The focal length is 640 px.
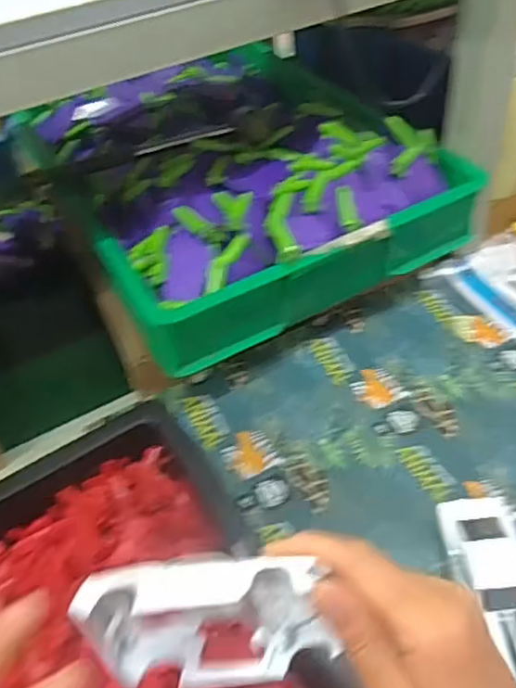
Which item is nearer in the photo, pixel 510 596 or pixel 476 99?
pixel 510 596

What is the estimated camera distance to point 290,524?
0.54m

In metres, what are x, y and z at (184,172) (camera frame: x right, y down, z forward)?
(-0.072, -0.169, 0.615)

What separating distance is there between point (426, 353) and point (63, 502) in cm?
37.2

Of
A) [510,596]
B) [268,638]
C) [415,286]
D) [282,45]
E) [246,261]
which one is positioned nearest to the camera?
[268,638]

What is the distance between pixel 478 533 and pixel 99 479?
11.44 inches

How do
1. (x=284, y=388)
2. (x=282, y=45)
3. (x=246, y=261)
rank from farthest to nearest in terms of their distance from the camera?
(x=282, y=45)
(x=284, y=388)
(x=246, y=261)

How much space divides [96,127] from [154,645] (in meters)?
0.67

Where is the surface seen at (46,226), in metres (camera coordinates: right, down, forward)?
(-0.258, -0.144, 0.773)

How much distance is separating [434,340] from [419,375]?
0.155 ft

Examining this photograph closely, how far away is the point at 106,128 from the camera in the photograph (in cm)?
82.4

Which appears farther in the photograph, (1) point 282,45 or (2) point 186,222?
(1) point 282,45

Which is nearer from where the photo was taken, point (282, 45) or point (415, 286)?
point (415, 286)

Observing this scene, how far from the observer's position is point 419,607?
0.26 metres

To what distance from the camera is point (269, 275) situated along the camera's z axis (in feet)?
1.76

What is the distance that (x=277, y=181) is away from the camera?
1.918 ft

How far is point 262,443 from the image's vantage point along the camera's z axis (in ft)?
1.94

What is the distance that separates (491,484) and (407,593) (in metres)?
0.32

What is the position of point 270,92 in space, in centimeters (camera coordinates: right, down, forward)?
(1.8, -36.1, 88.6)

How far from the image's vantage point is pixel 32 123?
0.84 metres

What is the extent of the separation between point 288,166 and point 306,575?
16.21 inches

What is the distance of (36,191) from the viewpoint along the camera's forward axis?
85.5 centimetres

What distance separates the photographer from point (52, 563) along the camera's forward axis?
0.47 m
